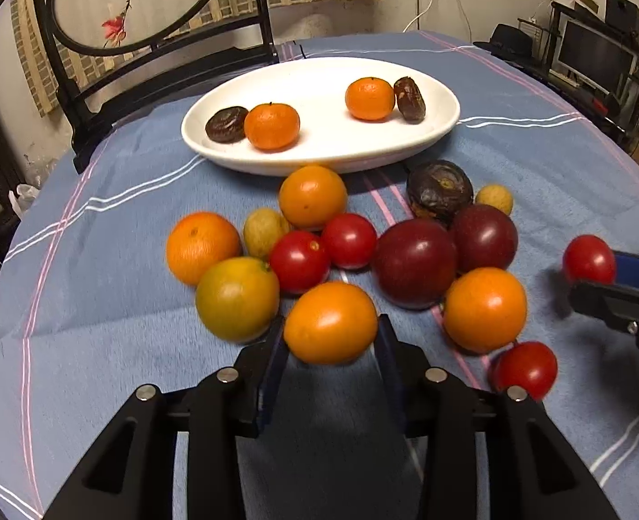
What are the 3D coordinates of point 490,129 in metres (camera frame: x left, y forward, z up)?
(-0.169, 0.215, 0.130)

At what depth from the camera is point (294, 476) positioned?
0.293 ft

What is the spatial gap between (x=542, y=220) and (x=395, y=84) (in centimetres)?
16.3

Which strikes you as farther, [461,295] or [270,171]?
[270,171]

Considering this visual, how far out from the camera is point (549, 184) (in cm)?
16.3

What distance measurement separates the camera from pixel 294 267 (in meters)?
0.125

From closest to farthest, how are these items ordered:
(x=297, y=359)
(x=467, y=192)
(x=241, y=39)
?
(x=297, y=359) < (x=467, y=192) < (x=241, y=39)

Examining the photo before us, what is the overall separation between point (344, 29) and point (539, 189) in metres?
1.073

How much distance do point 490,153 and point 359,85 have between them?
0.126m

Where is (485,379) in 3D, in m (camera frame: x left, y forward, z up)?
(-0.075, 0.102, -0.056)

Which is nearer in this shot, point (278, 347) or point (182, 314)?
point (278, 347)

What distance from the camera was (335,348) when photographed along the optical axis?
0.098 metres

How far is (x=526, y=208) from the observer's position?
0.154 metres

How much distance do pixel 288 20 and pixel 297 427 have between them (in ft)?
3.817

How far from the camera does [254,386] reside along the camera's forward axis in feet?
0.250

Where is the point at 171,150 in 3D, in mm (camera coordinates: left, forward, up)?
(163, 254, 117)

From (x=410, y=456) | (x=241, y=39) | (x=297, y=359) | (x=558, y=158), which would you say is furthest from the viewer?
(x=241, y=39)

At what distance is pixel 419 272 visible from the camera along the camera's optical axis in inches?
4.25

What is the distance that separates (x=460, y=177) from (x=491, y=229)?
51mm

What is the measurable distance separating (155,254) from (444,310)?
0.179 metres

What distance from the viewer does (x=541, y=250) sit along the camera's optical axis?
0.440 ft

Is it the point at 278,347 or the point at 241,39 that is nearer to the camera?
the point at 278,347

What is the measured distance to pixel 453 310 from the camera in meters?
0.102
